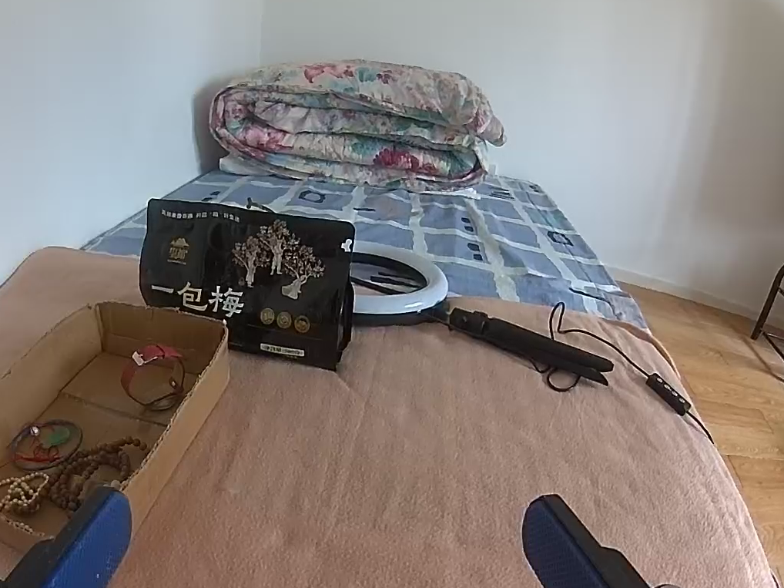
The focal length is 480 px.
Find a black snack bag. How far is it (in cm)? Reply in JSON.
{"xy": [265, 271], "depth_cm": 46.9}
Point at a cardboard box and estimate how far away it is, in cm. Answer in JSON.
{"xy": [68, 375], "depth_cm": 43.1}
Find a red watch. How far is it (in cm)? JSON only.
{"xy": [154, 354], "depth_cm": 38.6}
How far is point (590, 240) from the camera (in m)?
1.54
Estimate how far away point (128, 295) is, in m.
0.59
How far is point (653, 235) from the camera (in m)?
1.46
